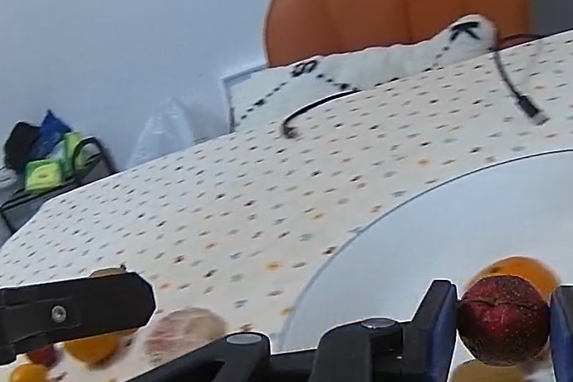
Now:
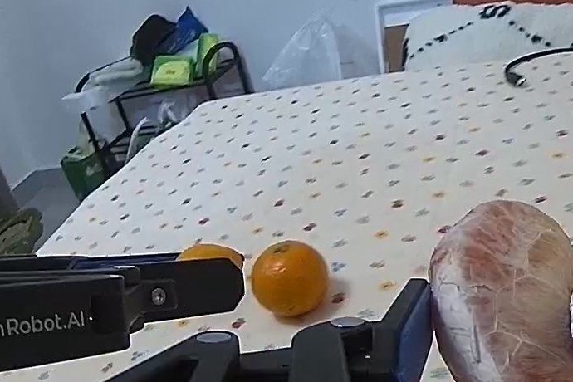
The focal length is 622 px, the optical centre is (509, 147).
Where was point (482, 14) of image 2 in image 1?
[294, 72]
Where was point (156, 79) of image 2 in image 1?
[31, 185]
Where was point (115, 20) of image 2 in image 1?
out of view
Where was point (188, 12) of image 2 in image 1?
[49, 115]
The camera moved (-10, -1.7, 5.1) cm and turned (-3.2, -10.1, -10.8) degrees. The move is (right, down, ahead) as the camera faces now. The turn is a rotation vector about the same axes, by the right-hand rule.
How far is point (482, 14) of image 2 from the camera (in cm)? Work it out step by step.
Match in image 1: (294, 72)
Lens distortion: too large to triangulate
Estimated depth ≈ 93.3 cm
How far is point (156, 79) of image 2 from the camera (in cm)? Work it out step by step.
Match in image 1: (31, 185)
Lens distortion: too large to triangulate
Estimated depth ≈ 170.7 cm
